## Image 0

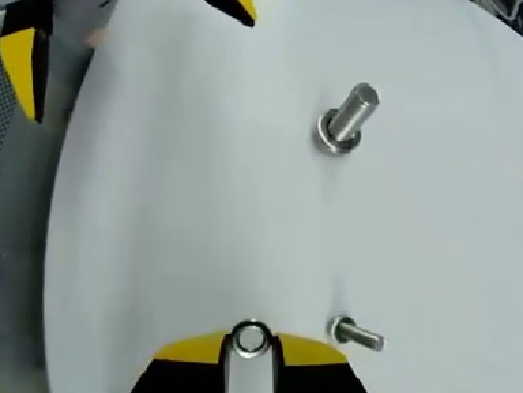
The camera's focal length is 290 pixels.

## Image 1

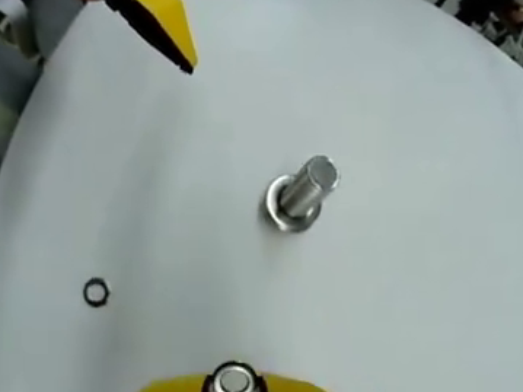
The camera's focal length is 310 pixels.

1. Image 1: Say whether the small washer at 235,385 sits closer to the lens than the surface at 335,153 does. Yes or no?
yes
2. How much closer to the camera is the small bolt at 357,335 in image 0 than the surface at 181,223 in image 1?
1.5 in
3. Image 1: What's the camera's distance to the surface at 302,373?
6.9 in
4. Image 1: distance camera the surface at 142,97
8.4 in
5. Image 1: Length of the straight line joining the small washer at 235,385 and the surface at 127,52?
10.0 in
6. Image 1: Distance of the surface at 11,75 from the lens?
7.3 in
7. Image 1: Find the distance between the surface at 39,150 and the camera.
7.4 in
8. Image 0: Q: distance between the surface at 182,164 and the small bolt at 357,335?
6.4 in
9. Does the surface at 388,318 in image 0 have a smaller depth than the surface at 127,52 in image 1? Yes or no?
yes
